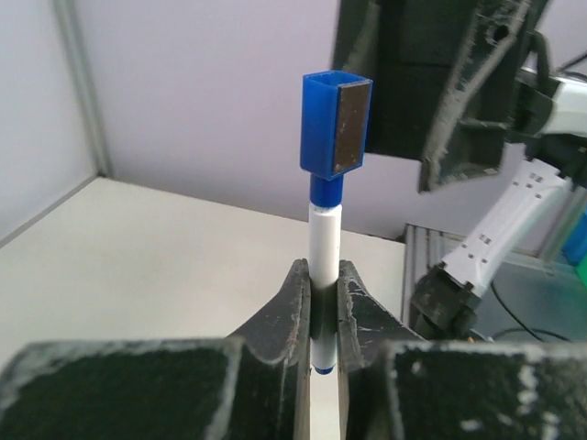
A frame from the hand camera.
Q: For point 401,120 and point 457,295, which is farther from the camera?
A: point 457,295
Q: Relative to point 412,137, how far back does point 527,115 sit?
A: ~7.5 centimeters
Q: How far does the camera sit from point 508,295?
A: ~71.0 centimeters
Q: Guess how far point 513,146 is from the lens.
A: ~71.4 centimeters
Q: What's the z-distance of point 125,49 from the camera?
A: ~81.0 centimeters
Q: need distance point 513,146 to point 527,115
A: ~49.0 centimeters
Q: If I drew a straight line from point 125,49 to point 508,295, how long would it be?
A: ~88.8 centimeters
